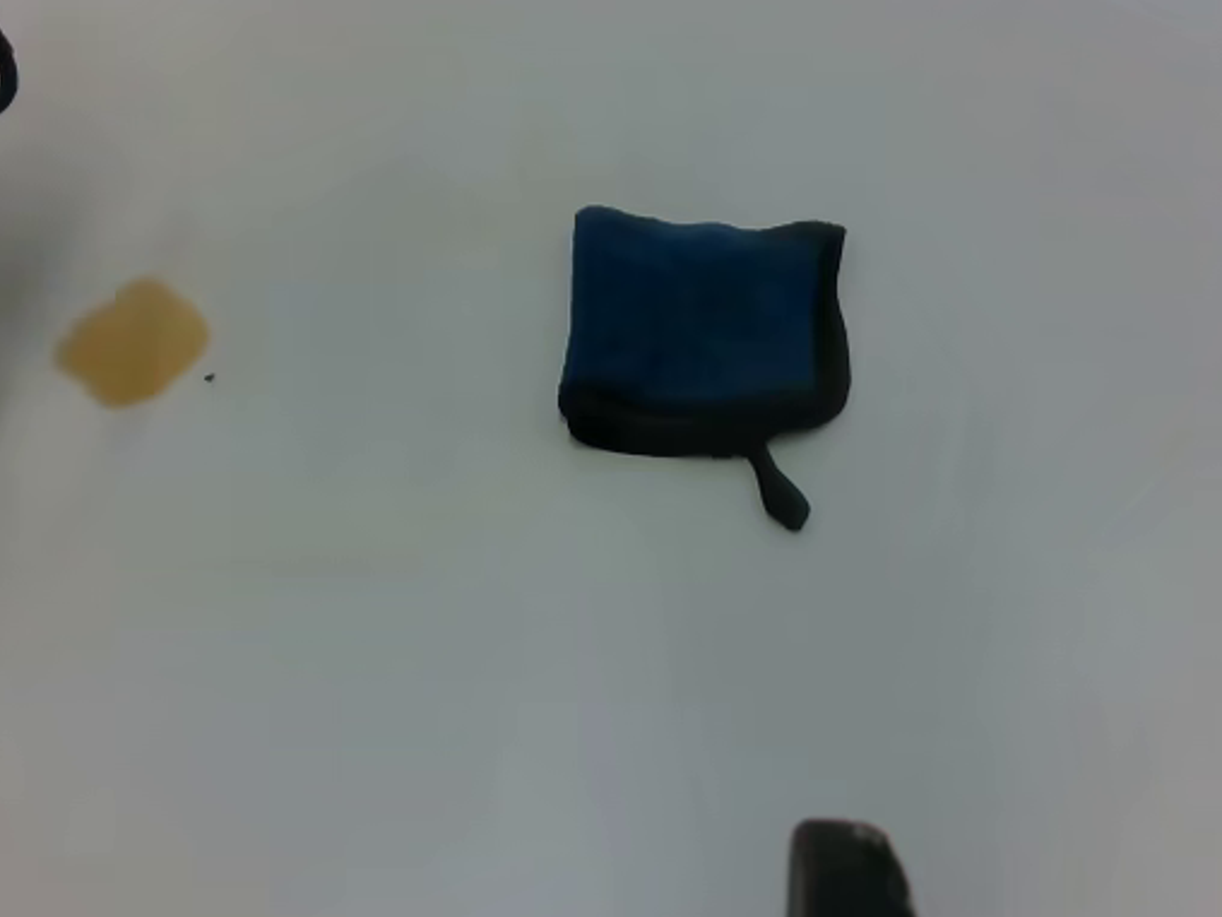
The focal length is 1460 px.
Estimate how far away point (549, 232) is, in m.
0.632
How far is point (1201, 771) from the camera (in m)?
0.479
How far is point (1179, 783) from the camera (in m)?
0.477
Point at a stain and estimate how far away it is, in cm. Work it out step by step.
Location: (131, 347)
Endpoints: (90, 388), (182, 296)
Span in the image = sqrt((182 - 90)^2 + (388 - 296)^2) = 130 px
Actual span ≈ 5.6 cm
Distance = focal length * actual span / span in the image = 1460 * 5.6 / 130 = 62.9 cm
